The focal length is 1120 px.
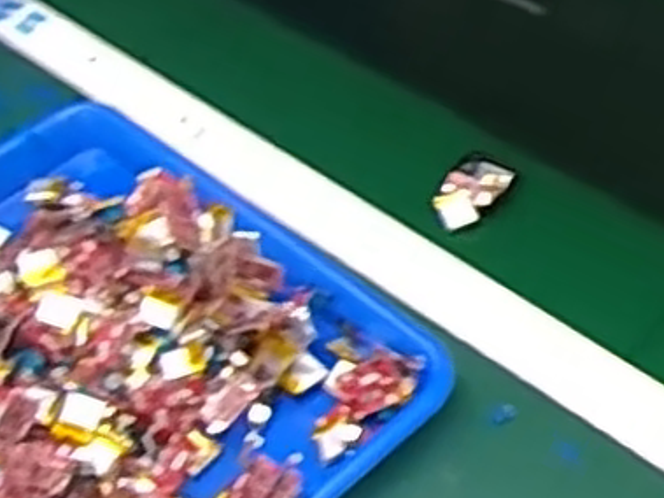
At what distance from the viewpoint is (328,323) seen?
0.594 m

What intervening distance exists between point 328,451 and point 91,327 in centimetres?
13.3

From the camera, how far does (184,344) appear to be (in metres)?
0.582

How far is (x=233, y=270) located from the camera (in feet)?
1.966

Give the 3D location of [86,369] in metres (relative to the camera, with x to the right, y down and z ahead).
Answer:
(-0.116, 0.059, 0.564)

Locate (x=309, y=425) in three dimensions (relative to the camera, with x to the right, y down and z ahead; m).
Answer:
(-0.010, 0.088, 0.562)

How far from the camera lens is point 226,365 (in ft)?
1.861

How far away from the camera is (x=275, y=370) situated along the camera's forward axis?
0.573 m

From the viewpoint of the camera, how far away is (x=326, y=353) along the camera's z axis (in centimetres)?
58.6

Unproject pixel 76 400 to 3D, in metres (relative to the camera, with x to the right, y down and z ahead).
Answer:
(-0.117, 0.072, 0.546)

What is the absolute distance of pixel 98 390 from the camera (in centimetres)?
55.0

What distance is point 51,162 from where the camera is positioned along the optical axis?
714 mm

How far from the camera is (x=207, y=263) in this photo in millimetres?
604

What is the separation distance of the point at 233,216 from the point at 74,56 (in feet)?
0.748
